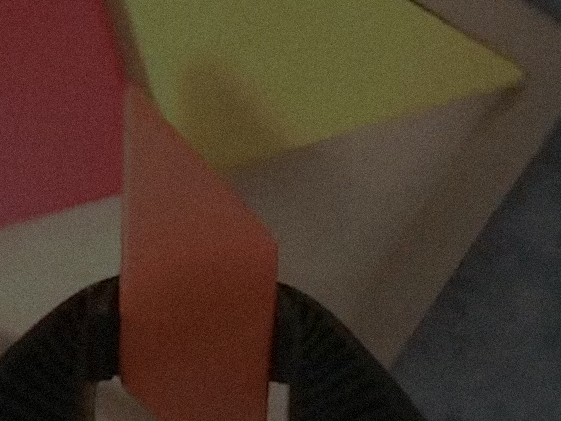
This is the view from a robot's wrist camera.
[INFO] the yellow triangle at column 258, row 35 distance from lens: 120 millimetres
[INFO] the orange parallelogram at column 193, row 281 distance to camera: 107 millimetres
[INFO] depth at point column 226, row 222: 106 millimetres
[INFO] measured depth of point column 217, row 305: 108 millimetres
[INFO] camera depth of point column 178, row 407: 110 millimetres
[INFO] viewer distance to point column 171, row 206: 104 millimetres
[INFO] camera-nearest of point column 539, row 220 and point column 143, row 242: point column 143, row 242
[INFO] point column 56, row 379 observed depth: 93 millimetres
